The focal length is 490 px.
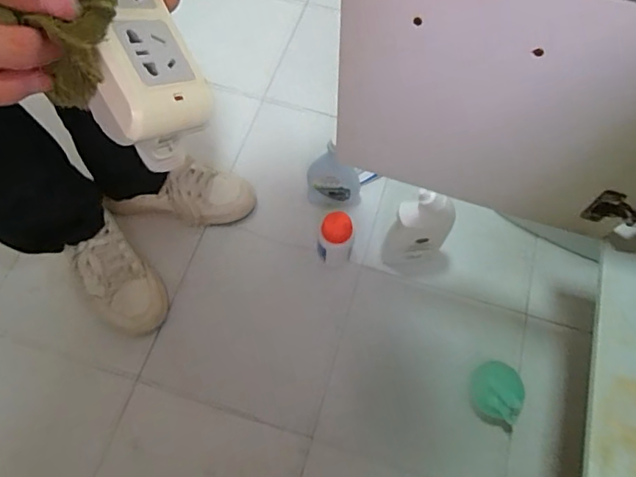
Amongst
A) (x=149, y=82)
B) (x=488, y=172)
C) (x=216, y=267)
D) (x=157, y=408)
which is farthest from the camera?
(x=216, y=267)

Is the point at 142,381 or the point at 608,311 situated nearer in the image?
the point at 608,311

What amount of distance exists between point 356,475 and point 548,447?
31.4cm

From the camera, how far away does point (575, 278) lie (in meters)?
0.89

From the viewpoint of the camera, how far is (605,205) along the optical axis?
0.52 m

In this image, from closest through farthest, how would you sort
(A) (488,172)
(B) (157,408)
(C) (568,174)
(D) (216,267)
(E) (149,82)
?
(E) (149,82) < (C) (568,174) < (A) (488,172) < (B) (157,408) < (D) (216,267)

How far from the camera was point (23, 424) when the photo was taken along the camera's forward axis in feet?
2.73

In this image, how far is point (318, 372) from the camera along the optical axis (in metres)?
0.86

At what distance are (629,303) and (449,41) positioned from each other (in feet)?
1.20

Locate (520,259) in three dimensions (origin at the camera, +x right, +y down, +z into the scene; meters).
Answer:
(0.390, 0.040, 0.933)

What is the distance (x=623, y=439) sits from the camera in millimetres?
499

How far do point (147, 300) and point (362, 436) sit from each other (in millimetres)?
426

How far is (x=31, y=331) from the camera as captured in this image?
0.88m

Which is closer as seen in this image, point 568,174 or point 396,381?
point 568,174

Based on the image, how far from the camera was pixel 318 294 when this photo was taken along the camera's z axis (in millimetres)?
909

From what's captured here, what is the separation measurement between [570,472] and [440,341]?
0.917 feet

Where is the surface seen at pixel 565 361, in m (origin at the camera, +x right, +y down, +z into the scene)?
(0.429, 0.213, 0.847)

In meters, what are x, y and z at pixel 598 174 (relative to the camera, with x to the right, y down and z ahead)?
(0.293, -0.067, 0.502)

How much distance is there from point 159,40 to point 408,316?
73.7 centimetres

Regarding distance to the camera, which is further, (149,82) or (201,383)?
(201,383)

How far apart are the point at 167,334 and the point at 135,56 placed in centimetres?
71.7

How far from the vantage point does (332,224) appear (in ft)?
2.62

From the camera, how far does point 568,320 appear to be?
2.871 feet
